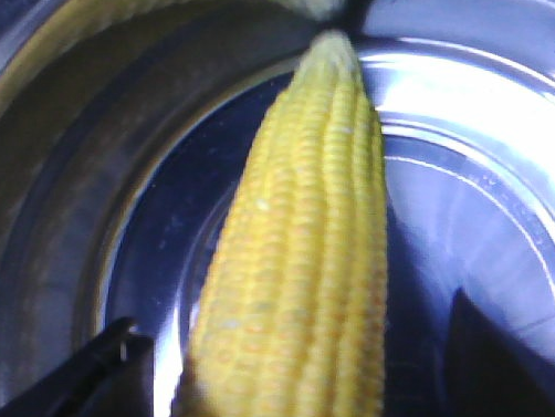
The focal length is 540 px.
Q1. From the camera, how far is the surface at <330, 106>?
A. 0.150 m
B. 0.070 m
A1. A.

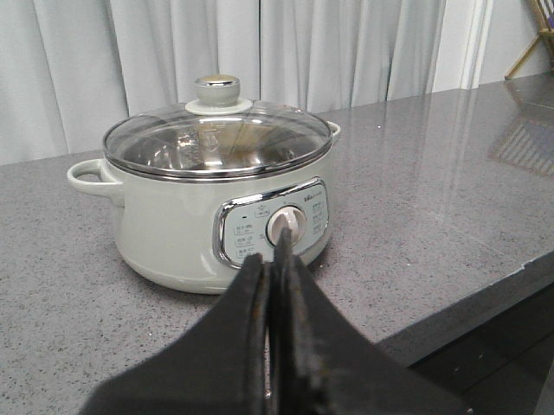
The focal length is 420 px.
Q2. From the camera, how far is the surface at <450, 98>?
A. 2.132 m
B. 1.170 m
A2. B.

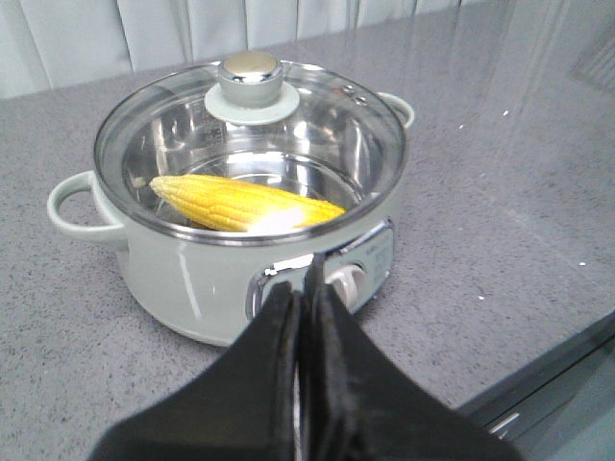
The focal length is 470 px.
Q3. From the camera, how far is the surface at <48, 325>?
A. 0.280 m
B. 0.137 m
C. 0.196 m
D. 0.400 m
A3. D.

